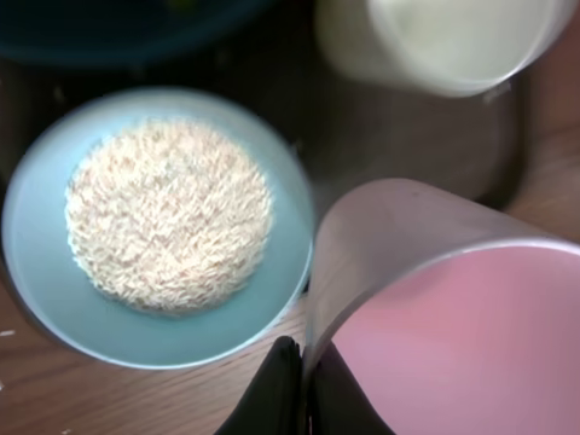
Q1. whether point (335, 354) is farther from the viewer than point (0, 409)
A1. no

Q2. Measure point (21, 257) to point (335, 354), straight line.
A2. Roughly 12.8 cm in a straight line.

Q3. Pick the farther one: point (538, 109) or point (367, 413).
A3. Looks like point (538, 109).

Q4. Point (367, 413) to point (538, 109), how far?
A4. About 25.3 cm.

Q5. Identify the one closer to the camera: point (73, 177) or point (21, 257).
A5. Point (21, 257) is closer to the camera.

